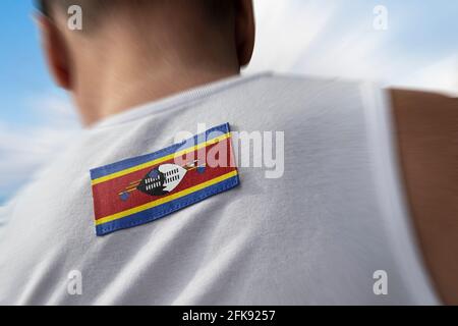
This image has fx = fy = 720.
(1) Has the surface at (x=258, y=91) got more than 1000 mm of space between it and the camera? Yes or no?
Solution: no
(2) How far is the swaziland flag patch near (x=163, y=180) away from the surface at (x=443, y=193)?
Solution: approximately 19.5 cm
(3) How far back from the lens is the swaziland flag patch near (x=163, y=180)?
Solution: approximately 51.8 cm
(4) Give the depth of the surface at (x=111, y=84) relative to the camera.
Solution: approximately 57.6 cm
